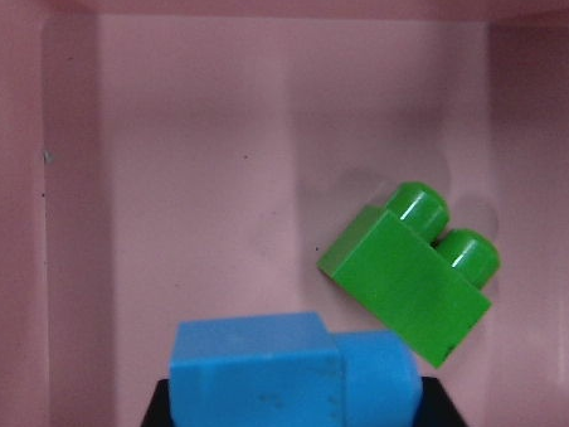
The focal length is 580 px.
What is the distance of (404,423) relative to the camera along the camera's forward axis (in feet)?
0.46

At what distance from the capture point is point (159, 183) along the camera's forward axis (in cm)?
27.3

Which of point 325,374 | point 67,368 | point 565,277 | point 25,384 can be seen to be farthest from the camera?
point 565,277

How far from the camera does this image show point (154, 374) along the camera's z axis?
283mm

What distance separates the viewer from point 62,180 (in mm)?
268

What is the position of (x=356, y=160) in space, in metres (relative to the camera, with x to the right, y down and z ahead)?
(0.035, -0.025, 0.281)

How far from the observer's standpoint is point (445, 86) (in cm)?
28.2

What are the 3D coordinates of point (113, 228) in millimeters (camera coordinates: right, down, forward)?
(-81, 7, 273)

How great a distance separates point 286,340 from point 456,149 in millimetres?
181

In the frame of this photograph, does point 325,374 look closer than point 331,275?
Yes

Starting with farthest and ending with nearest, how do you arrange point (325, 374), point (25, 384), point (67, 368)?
point (67, 368) > point (25, 384) > point (325, 374)

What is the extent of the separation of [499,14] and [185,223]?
17.4 centimetres

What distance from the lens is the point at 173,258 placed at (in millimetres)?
278

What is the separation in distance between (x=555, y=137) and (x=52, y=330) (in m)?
0.26

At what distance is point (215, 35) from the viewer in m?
0.27

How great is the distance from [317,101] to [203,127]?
56mm

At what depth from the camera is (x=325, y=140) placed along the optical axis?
0.28 m

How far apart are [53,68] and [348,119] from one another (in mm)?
139

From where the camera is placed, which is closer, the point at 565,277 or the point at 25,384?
the point at 25,384

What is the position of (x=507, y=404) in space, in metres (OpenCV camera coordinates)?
(0.113, 0.097, 0.304)

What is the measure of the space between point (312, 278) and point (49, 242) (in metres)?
0.13

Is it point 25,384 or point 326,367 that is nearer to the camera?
point 326,367

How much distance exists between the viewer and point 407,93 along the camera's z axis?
0.920 ft
